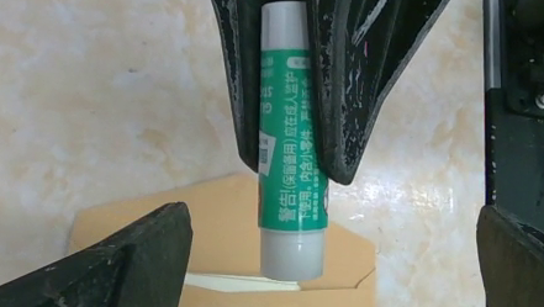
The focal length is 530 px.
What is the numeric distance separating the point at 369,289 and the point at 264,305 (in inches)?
3.16

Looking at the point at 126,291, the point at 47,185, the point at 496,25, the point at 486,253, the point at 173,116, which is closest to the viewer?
the point at 126,291

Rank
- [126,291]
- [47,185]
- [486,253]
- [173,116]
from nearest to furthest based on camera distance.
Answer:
1. [126,291]
2. [486,253]
3. [47,185]
4. [173,116]

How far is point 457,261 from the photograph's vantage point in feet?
1.374

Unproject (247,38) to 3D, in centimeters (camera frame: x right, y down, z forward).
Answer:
(-0.6, -3.0, 13.9)

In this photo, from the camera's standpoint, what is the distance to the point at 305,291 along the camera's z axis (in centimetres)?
39.3

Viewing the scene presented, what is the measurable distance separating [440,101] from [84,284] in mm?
418

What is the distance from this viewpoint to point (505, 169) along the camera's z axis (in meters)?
0.449

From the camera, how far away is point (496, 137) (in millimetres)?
458

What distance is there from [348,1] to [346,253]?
304 mm

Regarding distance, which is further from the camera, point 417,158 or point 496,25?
point 496,25

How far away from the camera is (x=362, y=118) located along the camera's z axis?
0.139 metres

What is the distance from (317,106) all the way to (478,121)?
1.222 ft

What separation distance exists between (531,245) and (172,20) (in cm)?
38.9

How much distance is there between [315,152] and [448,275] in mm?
323

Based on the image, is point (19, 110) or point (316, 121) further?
point (19, 110)

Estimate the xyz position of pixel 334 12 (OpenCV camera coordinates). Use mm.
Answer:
(15, -33, 125)

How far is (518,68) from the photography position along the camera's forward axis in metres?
0.475

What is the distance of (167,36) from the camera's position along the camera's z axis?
441 millimetres

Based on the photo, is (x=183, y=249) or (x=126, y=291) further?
(x=183, y=249)

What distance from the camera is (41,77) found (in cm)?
41.5

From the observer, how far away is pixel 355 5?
0.432 ft

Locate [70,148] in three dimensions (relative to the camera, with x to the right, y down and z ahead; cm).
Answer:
(-14.4, -0.4, 40.2)
